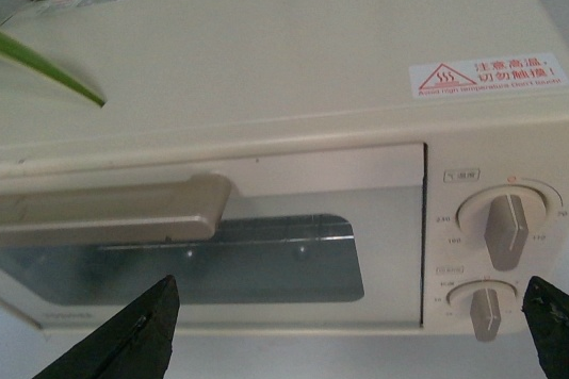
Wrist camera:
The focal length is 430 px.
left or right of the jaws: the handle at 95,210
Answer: left
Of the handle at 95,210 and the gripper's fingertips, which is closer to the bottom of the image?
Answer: the gripper's fingertips
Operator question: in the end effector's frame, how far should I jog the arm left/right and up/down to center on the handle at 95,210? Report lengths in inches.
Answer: left by 3.7 inches and down by 0.8 inches
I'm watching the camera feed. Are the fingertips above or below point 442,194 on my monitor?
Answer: below
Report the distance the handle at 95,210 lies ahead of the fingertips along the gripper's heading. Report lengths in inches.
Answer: 2.6 inches
